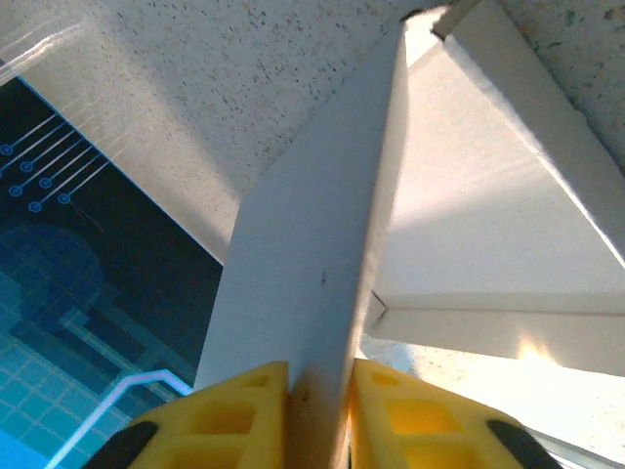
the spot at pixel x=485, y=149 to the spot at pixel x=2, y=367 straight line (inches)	29.5
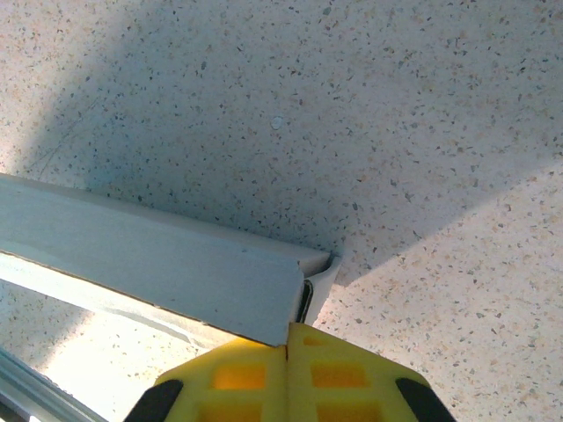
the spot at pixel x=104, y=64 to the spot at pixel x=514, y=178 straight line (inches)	11.0
